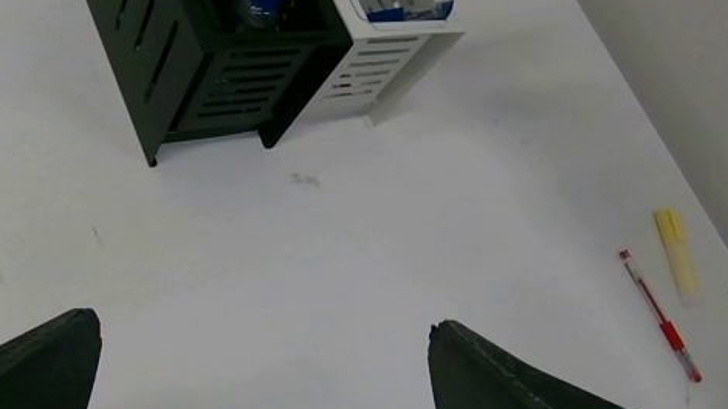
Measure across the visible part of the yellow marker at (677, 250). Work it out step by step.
True size: about 10.7 cm
Edges: (664, 208), (693, 298)
Apparent size = sqrt((693 - 664)^2 + (298 - 208)^2) = 95 px
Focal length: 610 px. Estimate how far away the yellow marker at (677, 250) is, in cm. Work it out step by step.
Distance = focal length * true size / apparent size = 610 * 10.7 / 95 = 68.7 cm
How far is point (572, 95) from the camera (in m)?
0.72
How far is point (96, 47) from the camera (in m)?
0.46
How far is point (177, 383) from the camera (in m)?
0.39
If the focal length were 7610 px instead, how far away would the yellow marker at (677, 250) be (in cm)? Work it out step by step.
Distance = focal length * true size / apparent size = 7610 * 10.7 / 95 = 857.1 cm
